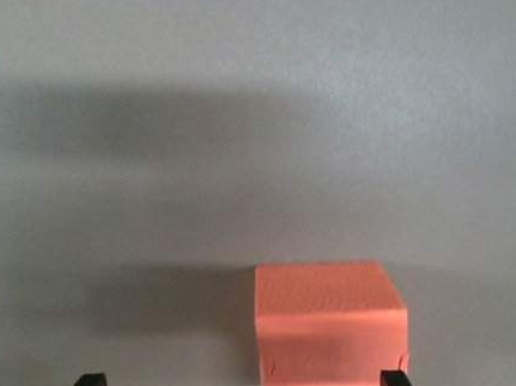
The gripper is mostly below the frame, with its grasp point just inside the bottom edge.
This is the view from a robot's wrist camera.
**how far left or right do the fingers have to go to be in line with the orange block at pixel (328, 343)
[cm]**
3.1 right

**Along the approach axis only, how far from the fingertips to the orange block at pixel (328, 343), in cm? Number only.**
1.2

